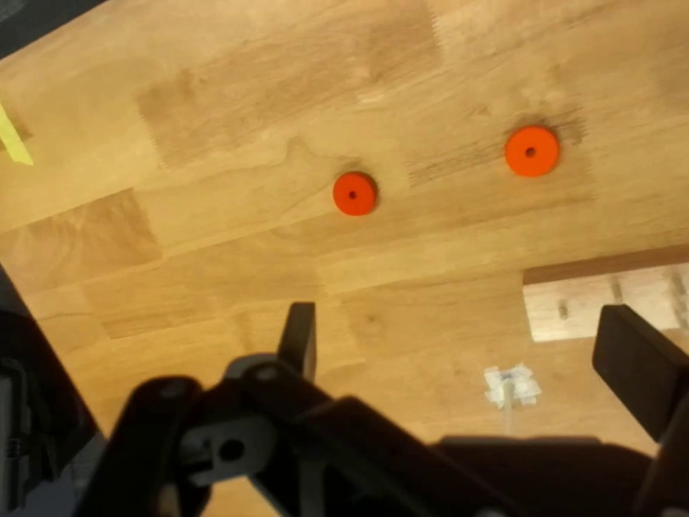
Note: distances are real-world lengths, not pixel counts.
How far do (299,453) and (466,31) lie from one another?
1.143ft

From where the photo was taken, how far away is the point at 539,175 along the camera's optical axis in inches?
15.12

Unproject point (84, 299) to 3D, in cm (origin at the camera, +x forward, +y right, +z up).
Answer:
(60.0, -29.3, -4.7)

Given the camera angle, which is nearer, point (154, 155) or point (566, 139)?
point (566, 139)

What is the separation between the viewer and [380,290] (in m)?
0.48

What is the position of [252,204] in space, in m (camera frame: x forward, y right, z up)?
(0.480, -0.084, 0.049)

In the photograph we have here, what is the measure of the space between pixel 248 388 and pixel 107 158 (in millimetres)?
466

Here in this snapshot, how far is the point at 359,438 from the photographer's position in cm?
8.7

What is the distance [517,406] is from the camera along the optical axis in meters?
0.48

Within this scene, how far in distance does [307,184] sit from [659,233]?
278 mm

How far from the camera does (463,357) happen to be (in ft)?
1.57

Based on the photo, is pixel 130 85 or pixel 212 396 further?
pixel 130 85

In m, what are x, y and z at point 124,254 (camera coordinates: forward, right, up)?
(0.553, -0.228, 0.004)

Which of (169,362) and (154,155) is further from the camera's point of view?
(169,362)

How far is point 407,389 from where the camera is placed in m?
0.51

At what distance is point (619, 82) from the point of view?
0.35m

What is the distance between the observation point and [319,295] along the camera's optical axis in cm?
49.9

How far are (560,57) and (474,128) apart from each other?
74mm

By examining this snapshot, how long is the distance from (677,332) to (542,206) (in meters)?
0.15

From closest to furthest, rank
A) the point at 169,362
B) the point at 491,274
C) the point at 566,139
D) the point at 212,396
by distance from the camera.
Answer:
the point at 212,396
the point at 566,139
the point at 491,274
the point at 169,362

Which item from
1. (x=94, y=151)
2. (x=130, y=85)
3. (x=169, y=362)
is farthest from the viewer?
(x=169, y=362)

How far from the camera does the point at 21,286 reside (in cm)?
62.4

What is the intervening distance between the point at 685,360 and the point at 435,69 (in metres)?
0.31
